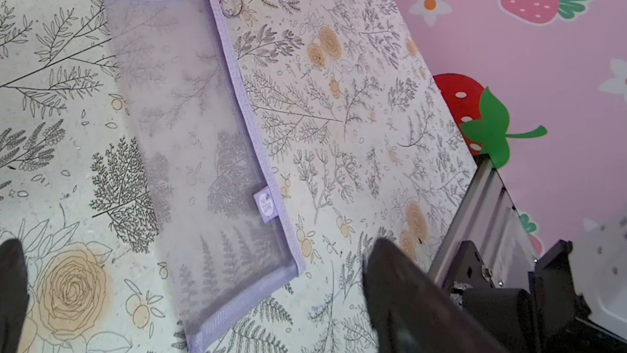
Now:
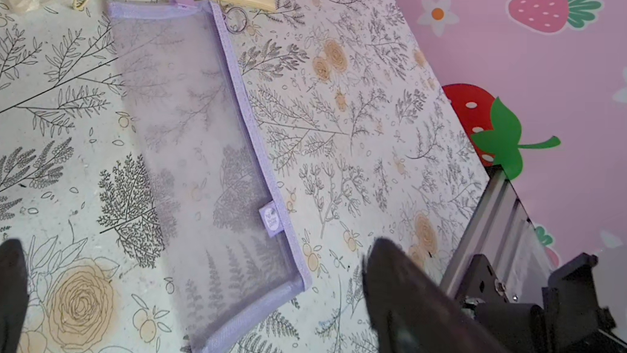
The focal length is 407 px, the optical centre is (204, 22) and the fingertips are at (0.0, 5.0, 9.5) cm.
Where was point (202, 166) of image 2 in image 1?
[197, 151]
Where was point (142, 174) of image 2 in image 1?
[136, 158]
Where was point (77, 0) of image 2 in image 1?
out of view
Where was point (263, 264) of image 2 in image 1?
[257, 249]
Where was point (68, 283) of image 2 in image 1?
[59, 268]
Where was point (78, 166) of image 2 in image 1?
[70, 149]
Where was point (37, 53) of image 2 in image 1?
[27, 31]
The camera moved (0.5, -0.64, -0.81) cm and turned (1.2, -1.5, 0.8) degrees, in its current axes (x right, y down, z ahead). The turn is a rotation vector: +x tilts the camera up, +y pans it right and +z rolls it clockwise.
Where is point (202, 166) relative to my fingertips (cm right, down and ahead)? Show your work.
Match in image 1: (197, 151)
Lens distortion: small
Without the rotation = (197, 151) rotated by (-1.2, 1.5, -0.8) degrees = (210, 160)
Parallax in x = 210 - 202 = 8 px, too small to triangulate
Estimated depth ≈ 30.3 cm
Right of the camera ≈ -0.1 cm
Down from the camera ≈ 10.0 cm
Offset = (right, down, depth) - fingertips = (-0.1, 10.0, 30.3) - (0.0, 5.0, 9.5) = (-0.1, 5.0, 20.8) cm
Would closing now pinch that exact spot? no
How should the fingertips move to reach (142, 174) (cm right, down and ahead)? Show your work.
Match in image 1: (136, 158)
Lens distortion: small
Without the rotation = (136, 158) rotated by (-1.2, 1.5, -0.8) degrees = (148, 168)
Parallax in x = 148 - 142 = 6 px, too small to triangulate
Estimated depth ≈ 27.2 cm
Right of the camera ≈ -4.1 cm
Down from the camera ≈ 9.5 cm
Offset = (right, down, depth) - fingertips = (-4.1, 9.5, 27.2) - (0.0, 5.0, 9.5) = (-4.1, 4.5, 17.7) cm
Would closing now pinch that exact spot? no
